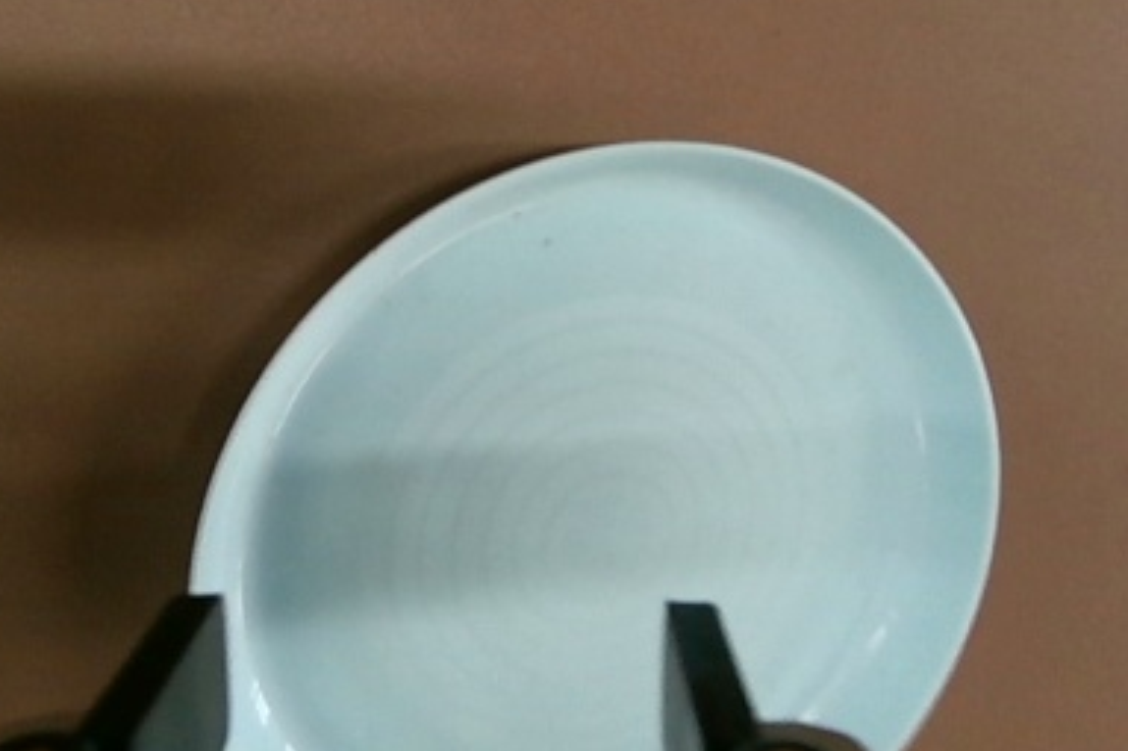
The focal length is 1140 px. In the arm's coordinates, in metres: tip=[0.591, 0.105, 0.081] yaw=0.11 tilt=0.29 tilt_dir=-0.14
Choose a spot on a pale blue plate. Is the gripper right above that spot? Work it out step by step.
Pale blue plate: at (608, 475)
Where the gripper would land: (369, 464)
Error right in the image ≈ 0.053 m
Error up in the image ≈ -0.010 m
Image right, in the arm's axes = (cos(yaw), sin(yaw)) = (cos(0.11), sin(0.11)) = (0.994, 0.110)
Image up, in the arm's axes = (-sin(yaw), cos(yaw)) = (-0.110, 0.994)
Move = error right × image right + error up × image up = 0.053 × (0.994, 0.110) + (-0.010) × (-0.110, 0.994) = (0.054, -0.004) m
Goal = tip + move = (0.591, 0.105) + (0.054, -0.004) = (0.645, 0.101) m
Distance to move = √(0.054² + (-0.004)²) = 0.054 m
Lined up (within 0.02 m)? 0.054 ≥ 0.02, so no
